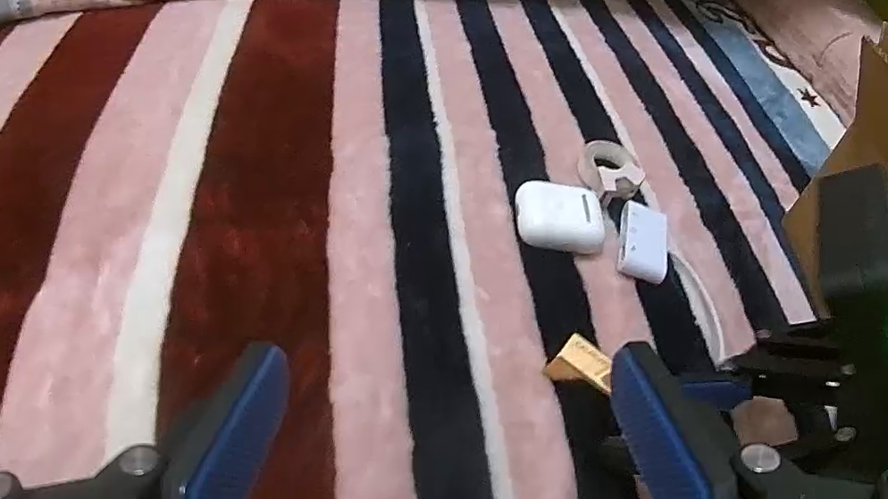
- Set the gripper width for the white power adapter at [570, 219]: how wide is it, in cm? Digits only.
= 5.2
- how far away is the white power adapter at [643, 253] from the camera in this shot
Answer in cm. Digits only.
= 29.5
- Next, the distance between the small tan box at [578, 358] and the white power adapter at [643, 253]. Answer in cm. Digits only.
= 8.7
